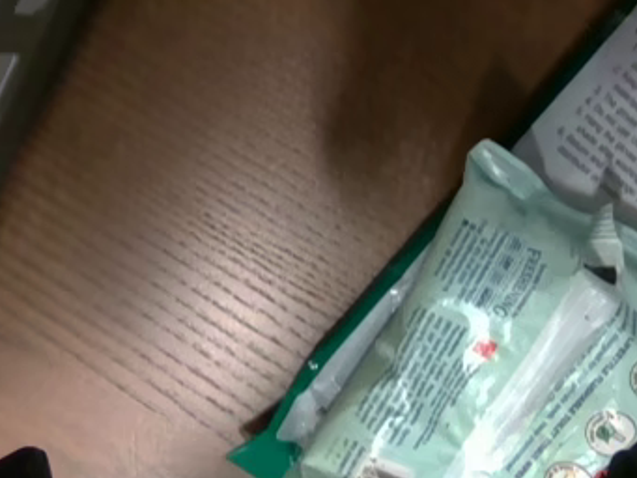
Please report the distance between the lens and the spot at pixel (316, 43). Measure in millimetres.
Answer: 185
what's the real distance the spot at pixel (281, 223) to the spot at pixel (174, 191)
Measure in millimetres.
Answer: 37
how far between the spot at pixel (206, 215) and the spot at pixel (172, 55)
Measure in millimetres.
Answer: 51
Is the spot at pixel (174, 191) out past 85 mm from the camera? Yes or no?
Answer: Yes.
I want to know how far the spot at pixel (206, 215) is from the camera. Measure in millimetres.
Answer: 201
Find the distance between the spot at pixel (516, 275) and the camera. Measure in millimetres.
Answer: 158
